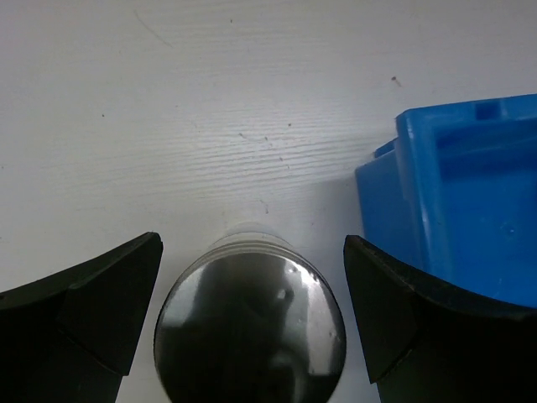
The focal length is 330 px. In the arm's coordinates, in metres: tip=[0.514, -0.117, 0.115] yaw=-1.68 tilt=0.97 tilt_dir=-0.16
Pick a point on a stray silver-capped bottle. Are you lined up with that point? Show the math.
Stray silver-capped bottle: pixel (250, 332)
Spot straight below the gripper: (250, 241)
Error right in the image ≈ -0.001 m
Error up in the image ≈ -0.025 m
Image right, in the arm's axes = (cos(yaw), sin(yaw)) = (cos(-1.68), sin(-1.68)) = (-0.109, -0.994)
Image up, in the arm's axes = (-sin(yaw), cos(yaw)) = (0.994, -0.109)
Move = error right × image right + error up × image up = -0.001 × (-0.109, -0.994) + (-0.025) × (0.994, -0.109) = (-0.025, 0.004) m
Goal = tip + move = (0.514, -0.117) + (-0.025, 0.004) = (0.489, -0.113) m
Length of the move = √((-0.025)² + 0.004²) = 0.025 m
Lined up (within 0.02 m)? 0.025 ≥ 0.02, so no
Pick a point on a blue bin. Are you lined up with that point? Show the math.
Blue bin: pixel (470, 185)
Spot straight below the gripper: (250, 241)
Error right in the image ≈ 0.172 m
Error up in the image ≈ 0.040 m
Image right, in the arm's axes = (cos(yaw), sin(yaw)) = (cos(-1.68), sin(-1.68)) = (-0.109, -0.994)
Image up, in the arm's axes = (-sin(yaw), cos(yaw)) = (0.994, -0.109)
Move = error right × image right + error up × image up = 0.172 × (-0.109, -0.994) + 0.040 × (0.994, -0.109) = (0.021, -0.175) m
Goal = tip + move = (0.514, -0.117) + (0.021, -0.175) = (0.535, -0.292) m
Length of the move = √(0.021² + (-0.175)²) = 0.176 m
Lined up (within 0.02 m)? 0.176 ≥ 0.02, so no
